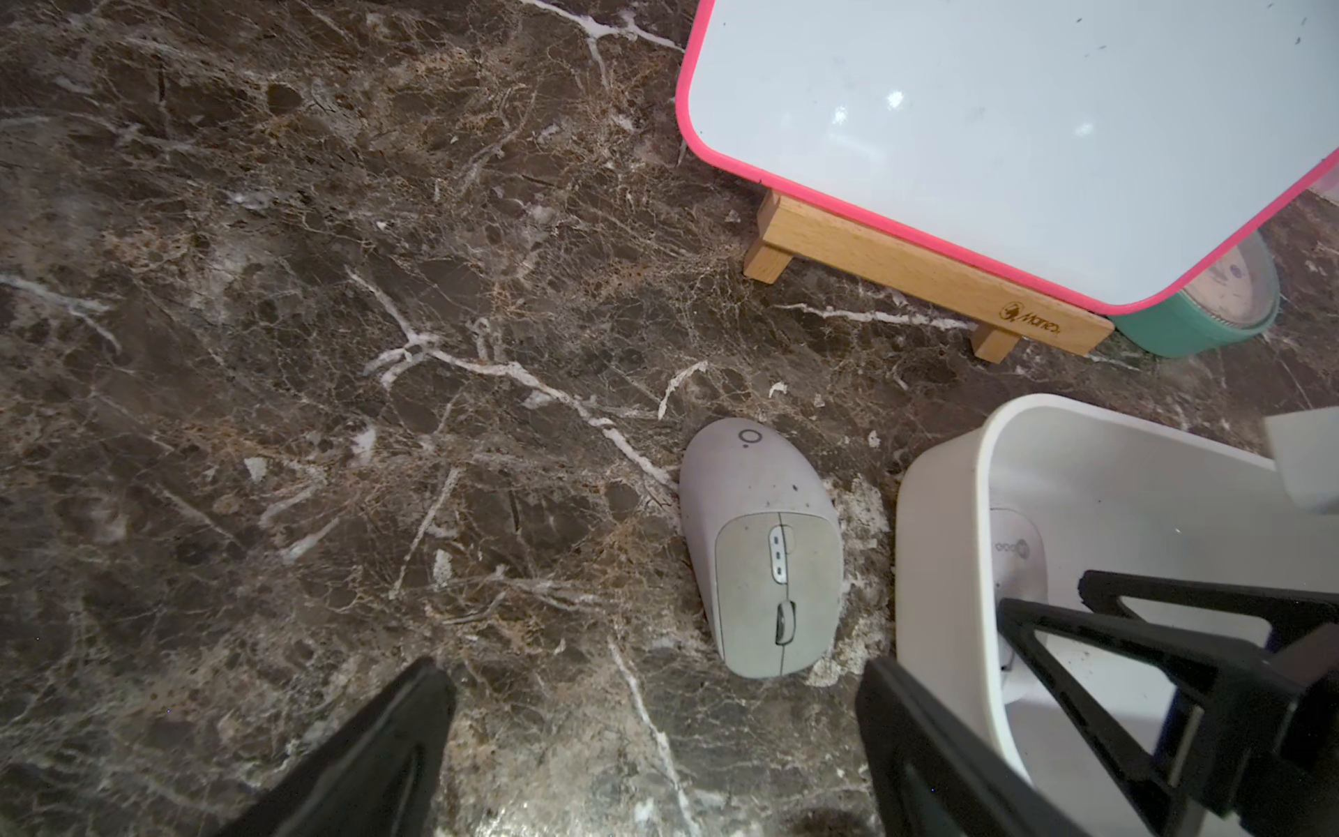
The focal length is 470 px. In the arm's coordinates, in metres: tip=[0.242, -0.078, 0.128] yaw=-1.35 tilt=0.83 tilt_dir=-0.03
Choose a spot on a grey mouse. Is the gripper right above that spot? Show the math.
Grey mouse: at (760, 515)
Spot straight below the gripper: (585, 632)
Offset right in the image: about 0.065 m
Offset up in the image: about 0.043 m
Image right, in the arm's axes = (cos(yaw), sin(yaw)) = (cos(-1.35), sin(-1.35)) = (0.219, -0.976)
Image up, in the arm's axes = (-sin(yaw), cos(yaw)) = (0.976, 0.219)
Move = offset right * image right + offset up * image up = 0.065 * (0.219, -0.976) + 0.043 * (0.976, 0.219) = (0.056, -0.054) m
Goal = tip + move = (0.242, -0.078) + (0.056, -0.054) = (0.298, -0.132) m
Length of the move = sqrt(0.056^2 + (-0.054)^2) = 0.078 m
Lined up (within 0.02 m)? 0.078 >= 0.02, so no
